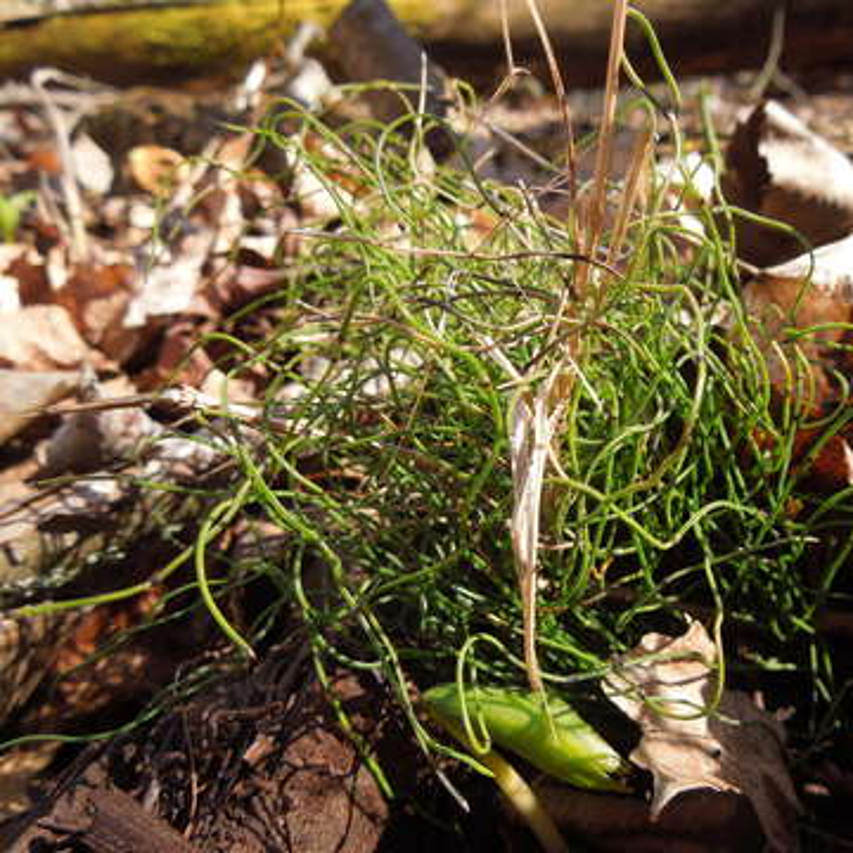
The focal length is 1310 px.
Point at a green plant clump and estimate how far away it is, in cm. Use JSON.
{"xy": [503, 394], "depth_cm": 22.5}
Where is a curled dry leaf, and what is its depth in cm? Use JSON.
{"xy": [832, 309], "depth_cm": 26.2}
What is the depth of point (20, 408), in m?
0.302
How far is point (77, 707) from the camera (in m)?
0.271
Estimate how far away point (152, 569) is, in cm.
28.8
